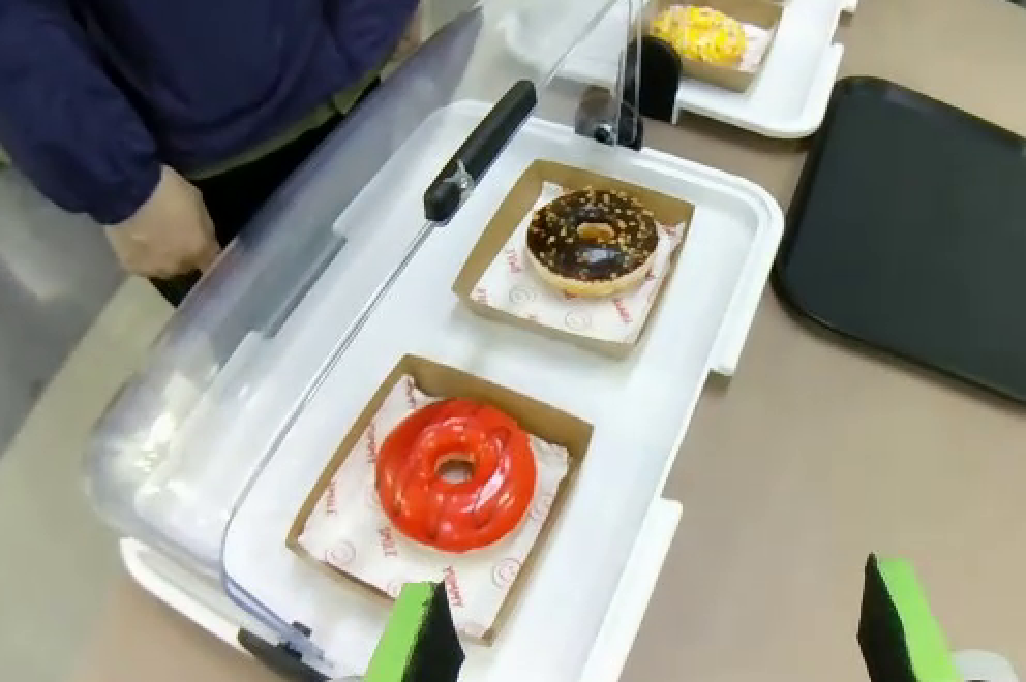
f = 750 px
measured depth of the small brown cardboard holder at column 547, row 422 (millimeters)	443
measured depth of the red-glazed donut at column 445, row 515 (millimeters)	395
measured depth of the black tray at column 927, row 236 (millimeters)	591
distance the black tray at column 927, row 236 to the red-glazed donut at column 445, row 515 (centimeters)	45.4
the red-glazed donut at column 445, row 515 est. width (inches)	3.5
